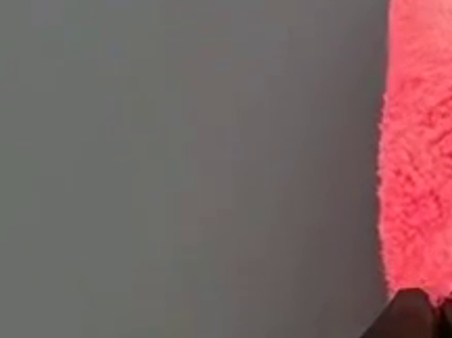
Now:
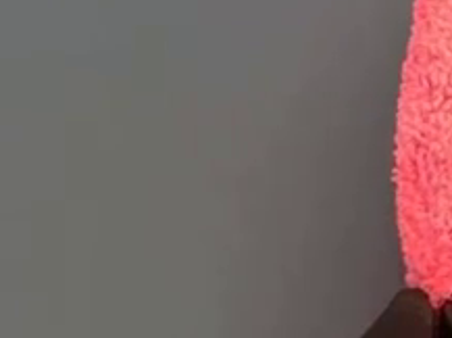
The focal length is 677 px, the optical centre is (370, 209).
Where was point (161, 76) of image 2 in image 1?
[200, 34]
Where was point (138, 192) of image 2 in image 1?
[160, 183]
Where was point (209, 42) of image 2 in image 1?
out of view
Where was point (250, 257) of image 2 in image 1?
[294, 280]
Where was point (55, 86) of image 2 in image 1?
[65, 34]
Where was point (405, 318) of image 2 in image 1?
on the gripper
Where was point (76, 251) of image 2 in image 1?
[76, 251]
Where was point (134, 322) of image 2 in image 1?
out of view
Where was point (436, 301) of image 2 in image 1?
on the gripper
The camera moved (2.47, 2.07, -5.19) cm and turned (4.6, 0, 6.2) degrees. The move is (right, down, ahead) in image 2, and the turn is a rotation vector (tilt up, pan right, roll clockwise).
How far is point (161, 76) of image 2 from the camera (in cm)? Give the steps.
Same point in image 1: (200, 34)
Lens distortion: small
Corrected for the turn = (200, 34) rotated by (-4.6, 0, -6.2) degrees = (188, 110)
Shift in y = 110 - 76 = 34 px
Pixels from centre = 110 - 209 = -99 px
Depth = (focal length * move down - pixels from centre * move ahead) / shift = (677 * 2.07 - (-99) * (-5.19)) / 34 = (1401.39 - 513.81) / 34 = 887.58 / 34 = 26.1 cm
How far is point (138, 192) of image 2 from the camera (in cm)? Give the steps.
Same point in image 1: (160, 183)
Lens distortion: small
Corrected for the turn = (160, 183) rotated by (-4.6, 0, -6.2) degrees = (161, 260)
Shift in y = 260 - 192 = 68 px
Pixels from centre = 260 - 209 = 51 px
Depth = (focal length * move down - pixels from centre * move ahead) / shift = (677 * 2.07 - 51 * (-5.19)) / 68 = (1401.39 - (-264.69)) / 68 = 1666.08 / 68 = 24.5 cm
